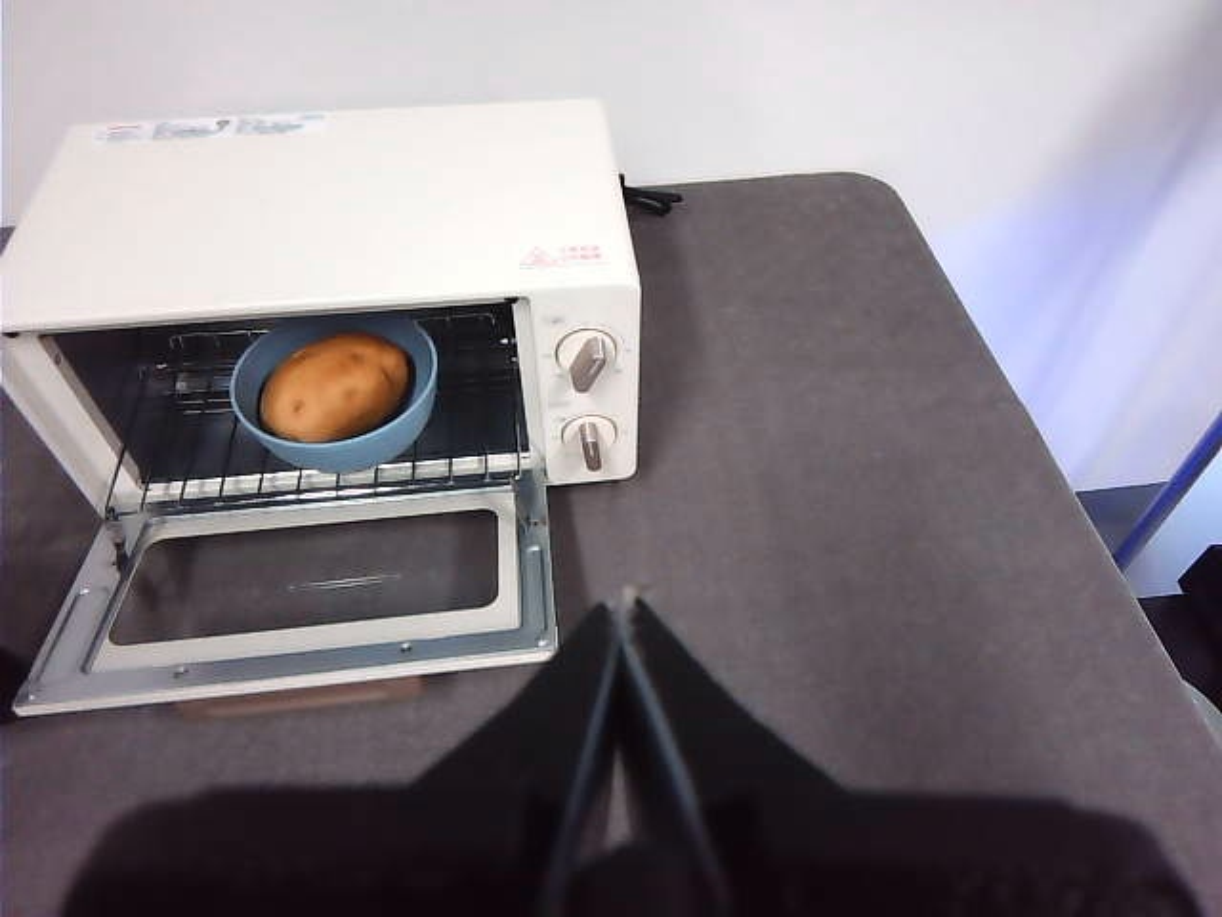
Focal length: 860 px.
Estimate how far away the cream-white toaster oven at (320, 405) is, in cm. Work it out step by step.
Actual size ≈ 35.5 cm
Endpoints: (27, 421), (637, 388)
Size in the image = √((637 - 27)² + (421 - 388)²) = 611 px
Depth = focal length × actual size / size in the image = 860 × 35.5 / 611 = 50.0 cm
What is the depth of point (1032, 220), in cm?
103.0
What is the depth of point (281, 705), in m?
0.523
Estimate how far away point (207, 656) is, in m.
0.476
